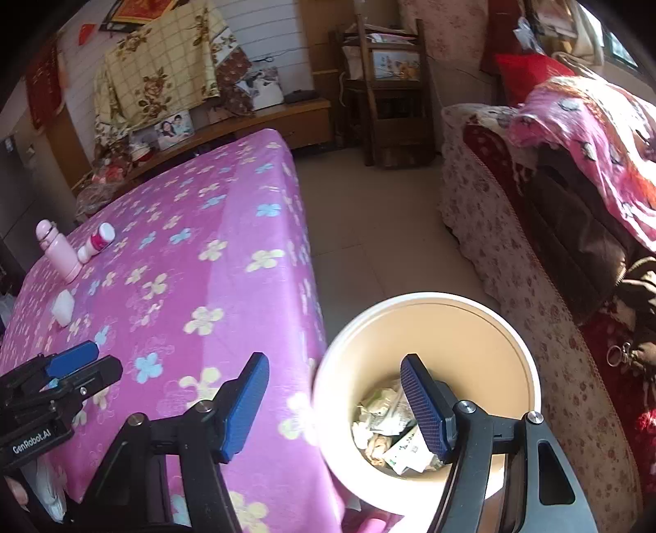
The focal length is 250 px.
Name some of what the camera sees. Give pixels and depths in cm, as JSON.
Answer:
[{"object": "bin", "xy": [468, 348], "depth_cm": 32.0}]

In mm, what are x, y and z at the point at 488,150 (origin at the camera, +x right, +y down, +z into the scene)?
(361, -320, 432)

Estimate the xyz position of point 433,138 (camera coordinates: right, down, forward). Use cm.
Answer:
(56.4, -83.6, 113.2)

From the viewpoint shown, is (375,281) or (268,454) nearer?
(268,454)

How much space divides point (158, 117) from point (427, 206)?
1.674m

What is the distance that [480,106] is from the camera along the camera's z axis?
47.0 cm

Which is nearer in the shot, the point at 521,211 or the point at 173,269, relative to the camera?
the point at 173,269

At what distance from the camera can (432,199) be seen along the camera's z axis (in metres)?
1.032

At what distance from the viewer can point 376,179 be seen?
1202mm

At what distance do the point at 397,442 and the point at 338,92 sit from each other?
1.781 metres

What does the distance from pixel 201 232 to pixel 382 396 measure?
0.395m

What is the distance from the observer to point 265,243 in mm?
283

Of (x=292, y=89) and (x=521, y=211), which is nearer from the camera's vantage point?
(x=521, y=211)

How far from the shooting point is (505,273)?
0.545 metres

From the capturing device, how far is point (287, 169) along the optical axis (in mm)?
506

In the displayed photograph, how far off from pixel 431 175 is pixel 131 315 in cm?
138.5

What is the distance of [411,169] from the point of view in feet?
4.071

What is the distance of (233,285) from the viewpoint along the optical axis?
0.248 metres
